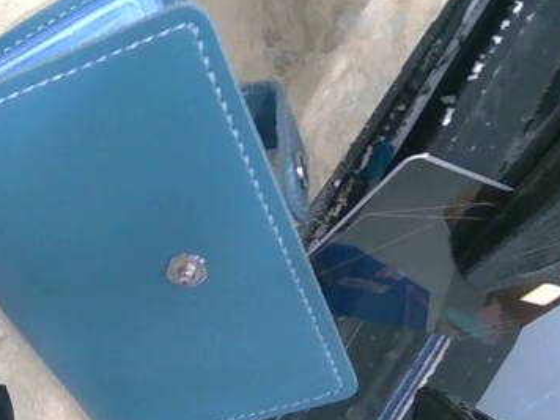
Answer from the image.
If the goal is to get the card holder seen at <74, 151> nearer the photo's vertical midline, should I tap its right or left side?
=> Left
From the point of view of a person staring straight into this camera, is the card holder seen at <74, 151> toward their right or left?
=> Right
